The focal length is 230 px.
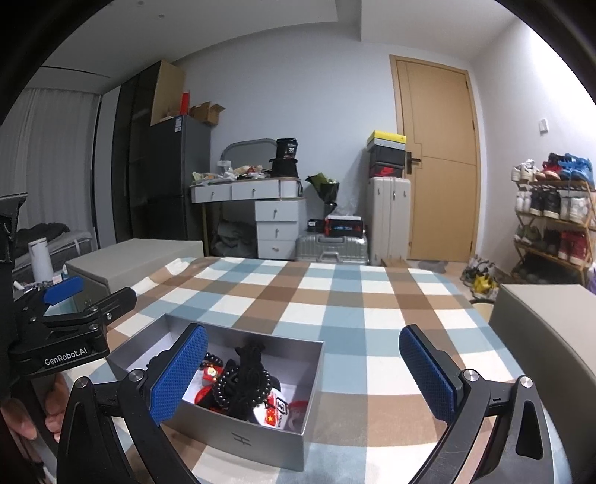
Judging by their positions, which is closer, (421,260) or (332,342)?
(332,342)

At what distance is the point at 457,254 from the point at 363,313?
2.169m

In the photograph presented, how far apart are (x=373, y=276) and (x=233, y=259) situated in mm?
386

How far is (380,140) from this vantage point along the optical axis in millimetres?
1469

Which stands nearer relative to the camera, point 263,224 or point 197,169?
point 263,224

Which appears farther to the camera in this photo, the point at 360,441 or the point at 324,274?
the point at 324,274

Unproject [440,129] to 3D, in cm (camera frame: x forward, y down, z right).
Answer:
(165.9, -123.6, 129.7)

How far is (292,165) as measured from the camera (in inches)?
65.48

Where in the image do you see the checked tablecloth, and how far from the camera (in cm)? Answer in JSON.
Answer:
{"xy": [335, 298], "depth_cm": 41.0}

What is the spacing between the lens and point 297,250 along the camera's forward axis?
1.509 m

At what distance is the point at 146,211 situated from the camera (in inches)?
76.01

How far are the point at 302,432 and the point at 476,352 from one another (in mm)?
263

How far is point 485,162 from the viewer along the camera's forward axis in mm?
1619

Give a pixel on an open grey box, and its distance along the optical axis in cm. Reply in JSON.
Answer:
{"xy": [260, 443], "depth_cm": 10.9}

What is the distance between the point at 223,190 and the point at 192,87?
161.5cm

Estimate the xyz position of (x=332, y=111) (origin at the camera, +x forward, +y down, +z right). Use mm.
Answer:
(1795, -1363, 252)

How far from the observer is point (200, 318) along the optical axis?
13.10 inches

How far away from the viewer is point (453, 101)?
1.524m

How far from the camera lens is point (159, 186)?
1.761 meters
